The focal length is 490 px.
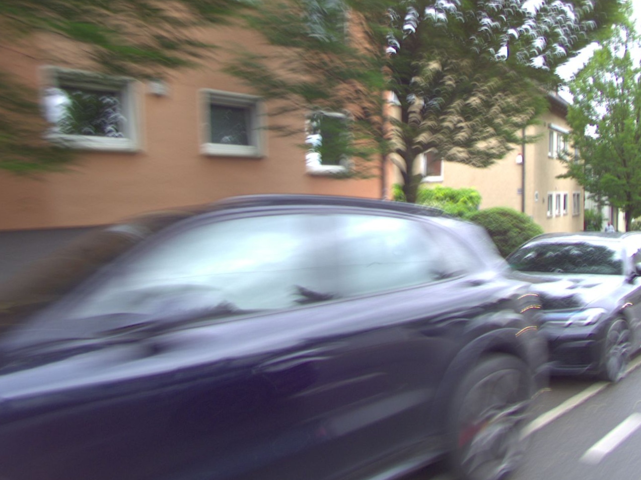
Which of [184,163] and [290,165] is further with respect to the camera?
[290,165]

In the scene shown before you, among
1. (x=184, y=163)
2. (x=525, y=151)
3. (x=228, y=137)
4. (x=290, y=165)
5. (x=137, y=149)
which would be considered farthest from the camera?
(x=525, y=151)

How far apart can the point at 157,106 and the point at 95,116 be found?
117 inches

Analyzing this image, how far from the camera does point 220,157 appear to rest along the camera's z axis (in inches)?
369

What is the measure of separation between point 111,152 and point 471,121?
6.03m

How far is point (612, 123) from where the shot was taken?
20462 millimetres

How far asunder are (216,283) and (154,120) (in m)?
5.81

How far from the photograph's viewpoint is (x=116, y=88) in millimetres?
4381

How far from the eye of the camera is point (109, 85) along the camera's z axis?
436 centimetres

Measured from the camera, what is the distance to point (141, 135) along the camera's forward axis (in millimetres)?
8340

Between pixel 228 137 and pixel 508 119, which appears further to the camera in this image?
pixel 228 137

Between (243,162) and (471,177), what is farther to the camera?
(471,177)

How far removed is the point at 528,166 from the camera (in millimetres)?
20288

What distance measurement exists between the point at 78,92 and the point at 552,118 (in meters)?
21.5

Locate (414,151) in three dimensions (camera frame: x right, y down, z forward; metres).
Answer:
(1.44, -1.31, 7.51)

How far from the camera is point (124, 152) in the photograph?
26.7 ft

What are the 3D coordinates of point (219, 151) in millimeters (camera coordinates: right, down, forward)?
(-1959, -1638, 9504)

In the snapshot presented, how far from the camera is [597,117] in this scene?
1821 centimetres

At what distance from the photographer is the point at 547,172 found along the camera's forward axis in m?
21.5

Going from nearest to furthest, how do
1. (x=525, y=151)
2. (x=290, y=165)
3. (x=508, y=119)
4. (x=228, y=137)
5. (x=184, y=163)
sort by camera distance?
(x=508, y=119)
(x=184, y=163)
(x=228, y=137)
(x=290, y=165)
(x=525, y=151)

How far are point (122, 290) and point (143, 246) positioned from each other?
1.38 meters

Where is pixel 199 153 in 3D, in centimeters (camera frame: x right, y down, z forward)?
(-223, -153, 909)

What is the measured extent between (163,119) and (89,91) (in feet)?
11.3
